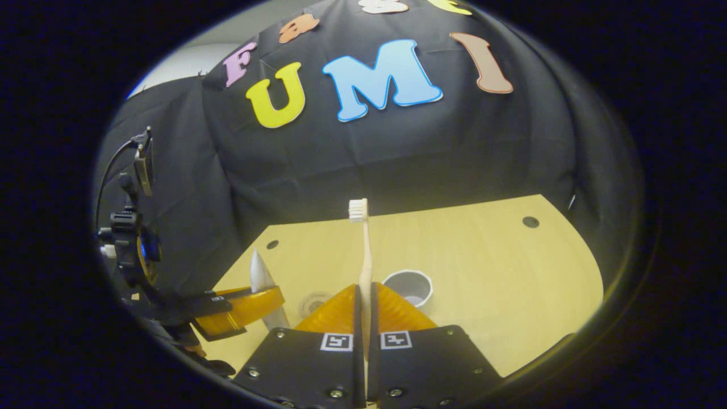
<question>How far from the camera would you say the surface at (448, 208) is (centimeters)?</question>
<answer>roughly 52.4 cm</answer>
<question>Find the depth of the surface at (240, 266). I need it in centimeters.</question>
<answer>roughly 47.5 cm</answer>
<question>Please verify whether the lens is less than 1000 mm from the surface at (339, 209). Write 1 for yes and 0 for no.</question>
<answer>1</answer>
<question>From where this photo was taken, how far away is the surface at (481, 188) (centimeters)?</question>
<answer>roughly 53.2 cm</answer>
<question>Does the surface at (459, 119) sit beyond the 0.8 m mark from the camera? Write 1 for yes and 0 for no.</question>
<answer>0</answer>
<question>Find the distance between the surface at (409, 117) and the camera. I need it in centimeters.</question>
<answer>roughly 49.1 cm</answer>
